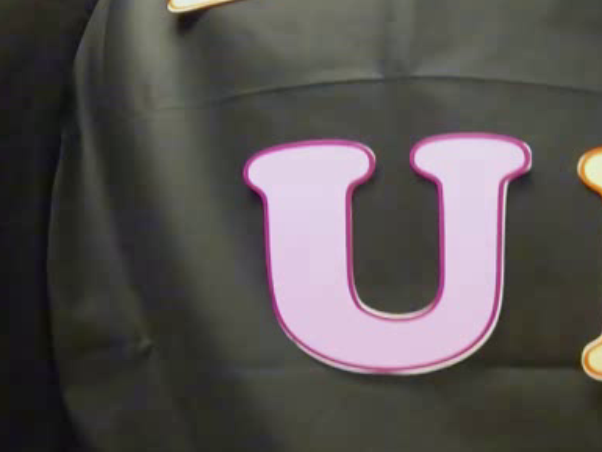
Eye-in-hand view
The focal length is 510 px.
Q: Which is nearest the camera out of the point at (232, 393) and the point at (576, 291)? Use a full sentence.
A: Between the point at (576, 291) and the point at (232, 393), the nearer to the camera turns out to be the point at (576, 291).
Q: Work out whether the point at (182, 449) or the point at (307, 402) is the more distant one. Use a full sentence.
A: Given the point at (182, 449) and the point at (307, 402), the farther one from the lens is the point at (182, 449).
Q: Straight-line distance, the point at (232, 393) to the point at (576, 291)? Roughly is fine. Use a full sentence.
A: The vector from the point at (232, 393) to the point at (576, 291) has a length of 434 millimetres.
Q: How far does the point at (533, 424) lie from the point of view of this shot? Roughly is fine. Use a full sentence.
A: Judging by eye, the point at (533, 424) is 465 millimetres from the camera.
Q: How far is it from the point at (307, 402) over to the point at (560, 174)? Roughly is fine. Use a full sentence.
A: The distance separating the point at (307, 402) and the point at (560, 174) is roughly 410 millimetres.
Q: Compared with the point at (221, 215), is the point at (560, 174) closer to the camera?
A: yes
